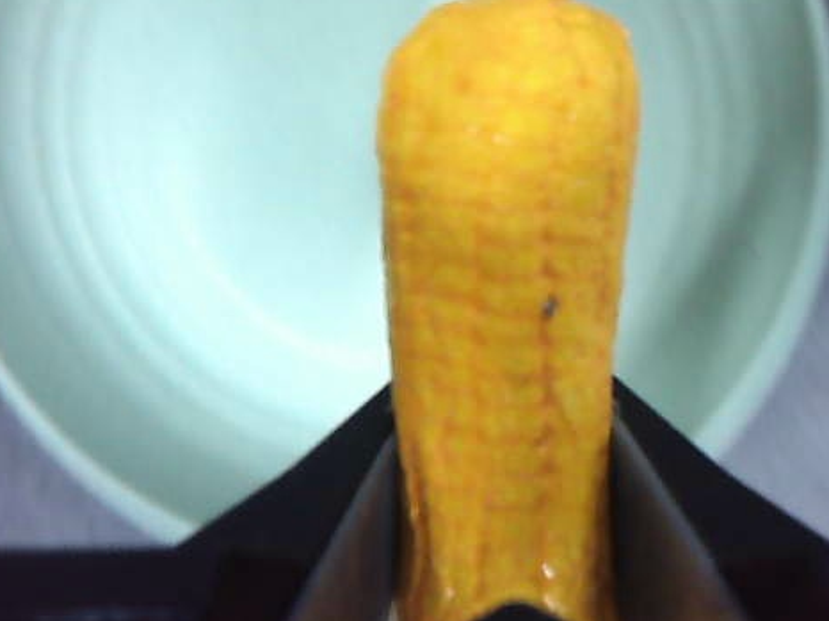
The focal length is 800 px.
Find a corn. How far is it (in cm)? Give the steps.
Location: (509, 301)
Opposite edges: (391, 326), (616, 325)
Size in pixels = sqrt((616 - 391)^2 + (326 - 325)^2) = 225 px
Physical size ≈ 2.8 cm
Depth = focal length * physical size / size in pixels = 800 * 2.8 / 225 = 10.0 cm
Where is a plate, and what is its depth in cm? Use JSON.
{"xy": [191, 175], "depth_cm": 20.2}
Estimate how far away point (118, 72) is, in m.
0.195
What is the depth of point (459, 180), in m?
0.089
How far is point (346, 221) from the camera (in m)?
0.206
